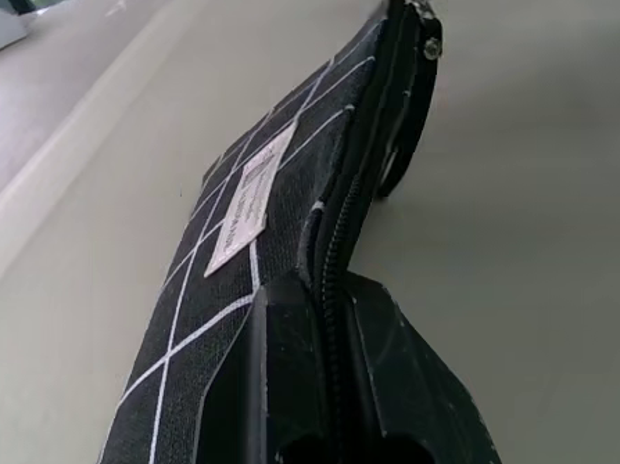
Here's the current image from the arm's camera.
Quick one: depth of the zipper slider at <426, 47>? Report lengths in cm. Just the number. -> 13.3
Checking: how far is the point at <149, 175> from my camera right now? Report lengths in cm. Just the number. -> 29.0
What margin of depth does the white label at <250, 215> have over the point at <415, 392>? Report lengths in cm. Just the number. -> 7.4
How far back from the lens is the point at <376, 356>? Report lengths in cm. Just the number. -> 6.8
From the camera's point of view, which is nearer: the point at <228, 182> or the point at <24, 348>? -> point at <228, 182>
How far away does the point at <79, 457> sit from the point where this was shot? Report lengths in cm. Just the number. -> 15.7
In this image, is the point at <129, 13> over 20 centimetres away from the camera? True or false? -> True.
